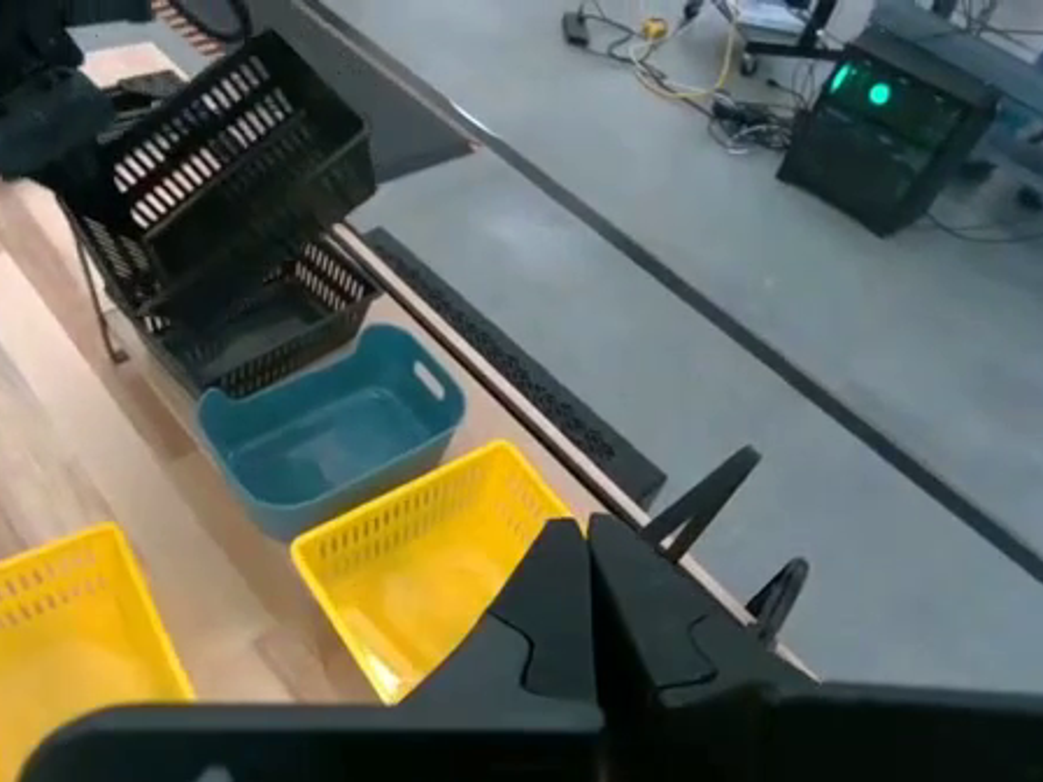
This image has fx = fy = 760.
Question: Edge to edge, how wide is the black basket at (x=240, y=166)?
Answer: 10.8cm

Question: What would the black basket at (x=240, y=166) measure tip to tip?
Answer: 16.9cm

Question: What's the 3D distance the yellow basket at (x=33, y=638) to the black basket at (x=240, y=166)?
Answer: 30.9cm

